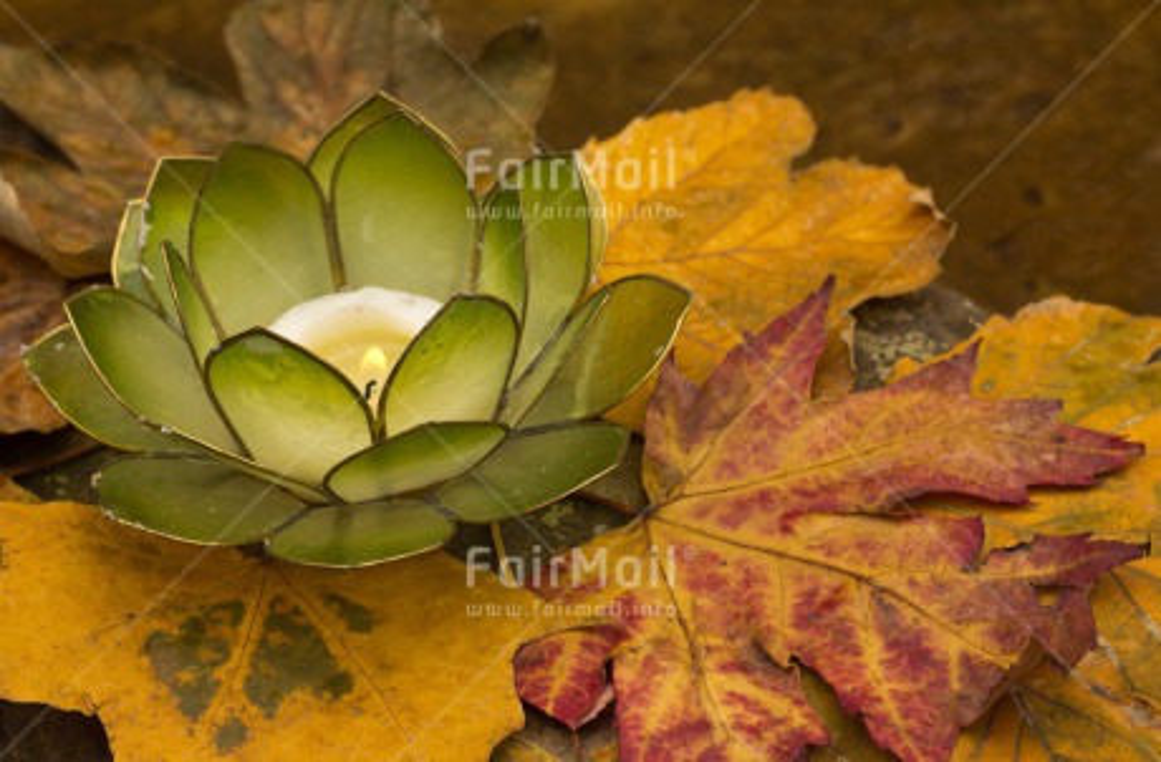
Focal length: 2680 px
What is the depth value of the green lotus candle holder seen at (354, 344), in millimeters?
about 600 millimeters
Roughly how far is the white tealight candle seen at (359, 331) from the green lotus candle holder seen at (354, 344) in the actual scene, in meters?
about 0.003 meters
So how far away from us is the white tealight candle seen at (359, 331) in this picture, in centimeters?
about 60.1 centimeters
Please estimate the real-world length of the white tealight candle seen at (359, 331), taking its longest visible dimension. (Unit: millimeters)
about 37 millimeters
